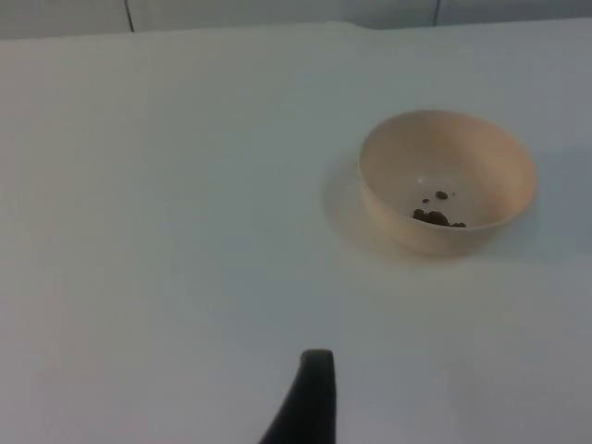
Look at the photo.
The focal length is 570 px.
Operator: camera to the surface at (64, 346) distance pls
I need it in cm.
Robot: Approximately 42.9 cm
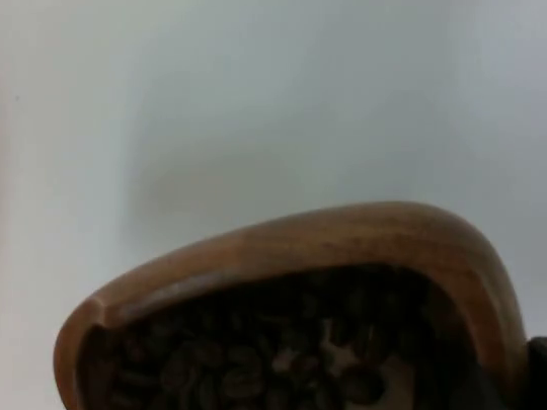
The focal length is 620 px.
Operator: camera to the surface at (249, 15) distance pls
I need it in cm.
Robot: Approximately 20.4 cm
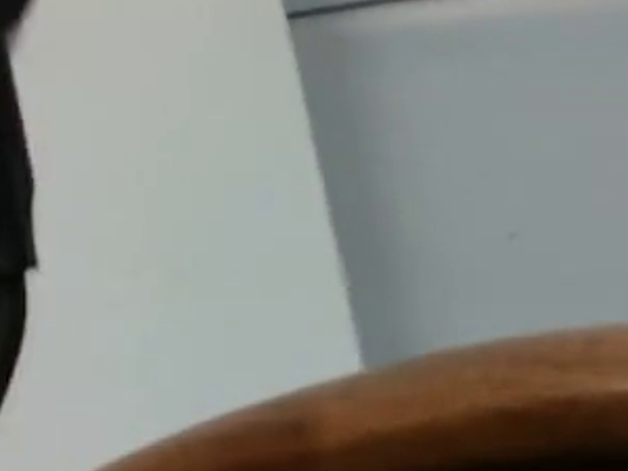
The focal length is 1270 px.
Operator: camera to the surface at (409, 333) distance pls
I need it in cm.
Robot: Approximately 64.6 cm
